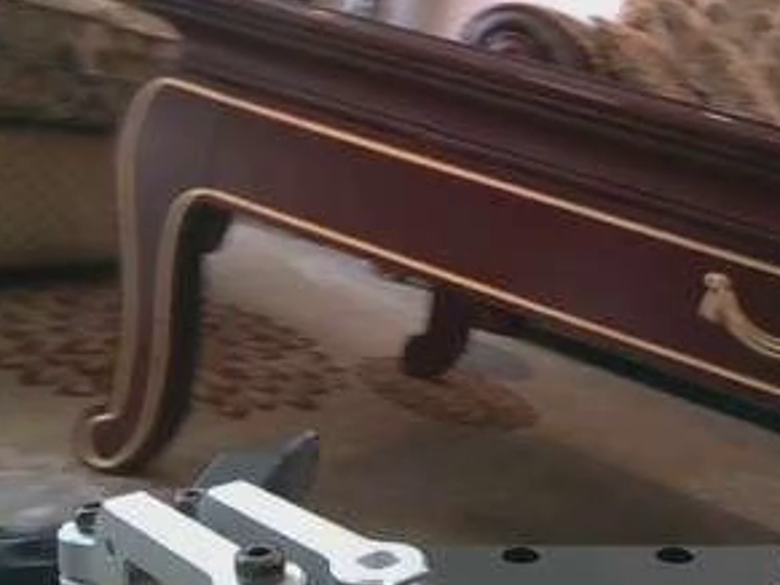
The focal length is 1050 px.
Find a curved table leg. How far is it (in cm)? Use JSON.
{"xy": [172, 221], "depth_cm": 104.3}
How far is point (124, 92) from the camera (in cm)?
150.3
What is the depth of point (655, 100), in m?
0.824
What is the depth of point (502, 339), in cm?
210.3
